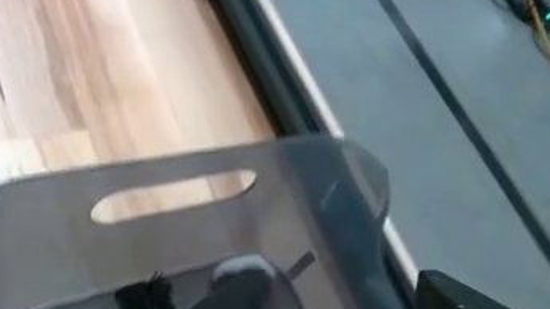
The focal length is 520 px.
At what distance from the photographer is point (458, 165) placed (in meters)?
1.71

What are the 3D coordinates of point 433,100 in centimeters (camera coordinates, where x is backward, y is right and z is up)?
(-186.8, 57.4, 19.3)

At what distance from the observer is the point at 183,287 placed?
21.5cm

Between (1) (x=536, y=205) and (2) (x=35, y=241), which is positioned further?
(1) (x=536, y=205)

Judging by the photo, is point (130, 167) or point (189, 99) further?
point (189, 99)

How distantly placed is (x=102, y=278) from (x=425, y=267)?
1.33 m

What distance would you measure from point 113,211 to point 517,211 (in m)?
1.73

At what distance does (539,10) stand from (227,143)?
279.8 cm

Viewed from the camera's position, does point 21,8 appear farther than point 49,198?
Yes

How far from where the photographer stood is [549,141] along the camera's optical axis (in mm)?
2012

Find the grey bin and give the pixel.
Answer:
[167, 200]

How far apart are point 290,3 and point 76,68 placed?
1.68 meters

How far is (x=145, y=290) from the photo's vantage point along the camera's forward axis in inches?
8.20

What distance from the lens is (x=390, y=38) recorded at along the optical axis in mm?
1982

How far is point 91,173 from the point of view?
0.467ft

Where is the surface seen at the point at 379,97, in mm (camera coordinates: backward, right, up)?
(-1757, 355, 191)

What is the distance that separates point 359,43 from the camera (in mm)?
1891

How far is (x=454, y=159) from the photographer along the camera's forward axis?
5.653 ft
